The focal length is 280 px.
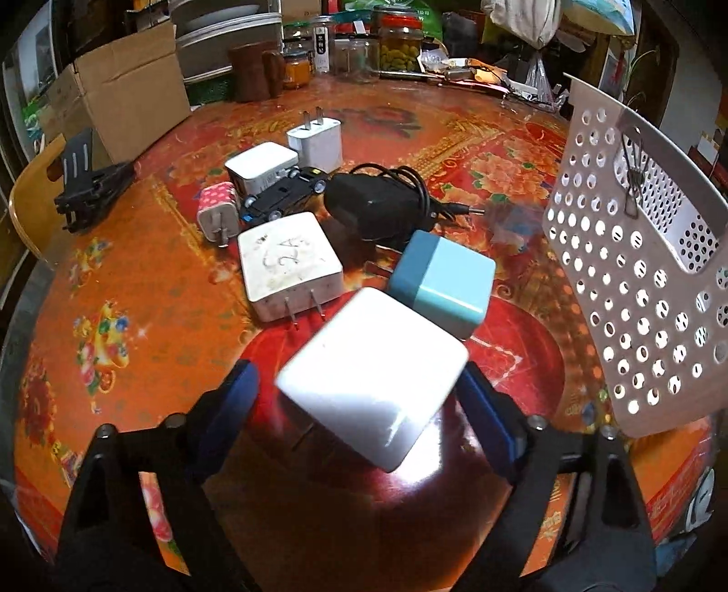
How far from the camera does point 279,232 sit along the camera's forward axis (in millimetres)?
166

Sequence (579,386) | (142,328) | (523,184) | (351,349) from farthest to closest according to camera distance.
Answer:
(523,184) > (142,328) > (579,386) > (351,349)

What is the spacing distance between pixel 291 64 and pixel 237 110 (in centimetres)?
15.3

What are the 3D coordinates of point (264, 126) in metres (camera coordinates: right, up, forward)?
(-0.141, 0.243, 0.359)

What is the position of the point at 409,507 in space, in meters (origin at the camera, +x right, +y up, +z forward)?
(0.027, -0.112, 0.107)

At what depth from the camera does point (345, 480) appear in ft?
0.389

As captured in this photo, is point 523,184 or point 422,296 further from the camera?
point 523,184

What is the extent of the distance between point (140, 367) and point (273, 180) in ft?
0.571

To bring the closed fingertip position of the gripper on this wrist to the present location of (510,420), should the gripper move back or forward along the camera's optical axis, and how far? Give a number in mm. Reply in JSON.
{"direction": "back", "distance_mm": 53}

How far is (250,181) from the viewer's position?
0.187 m

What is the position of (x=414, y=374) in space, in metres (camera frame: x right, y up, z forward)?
(0.023, -0.035, 0.107)

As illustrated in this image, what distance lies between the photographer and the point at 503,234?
218 mm

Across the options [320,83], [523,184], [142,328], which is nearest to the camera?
[142,328]

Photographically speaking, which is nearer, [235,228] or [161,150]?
[235,228]

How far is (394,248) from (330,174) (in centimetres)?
12.3

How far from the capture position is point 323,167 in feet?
0.793

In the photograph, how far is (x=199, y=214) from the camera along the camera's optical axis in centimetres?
17.9

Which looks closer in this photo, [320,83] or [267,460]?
[267,460]

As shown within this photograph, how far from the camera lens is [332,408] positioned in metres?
0.101

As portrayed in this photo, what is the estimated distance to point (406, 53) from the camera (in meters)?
0.482

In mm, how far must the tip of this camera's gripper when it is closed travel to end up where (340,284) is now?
47

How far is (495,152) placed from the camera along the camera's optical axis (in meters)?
0.316

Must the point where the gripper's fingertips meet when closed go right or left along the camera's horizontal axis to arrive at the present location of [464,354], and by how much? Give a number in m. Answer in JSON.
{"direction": "right", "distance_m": 0.047}

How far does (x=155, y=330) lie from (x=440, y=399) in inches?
7.67

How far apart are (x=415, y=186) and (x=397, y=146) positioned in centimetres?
16.6

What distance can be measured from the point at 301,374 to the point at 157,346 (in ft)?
0.434

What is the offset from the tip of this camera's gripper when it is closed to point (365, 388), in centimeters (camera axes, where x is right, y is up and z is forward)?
(0.4, -0.5, -2.6)
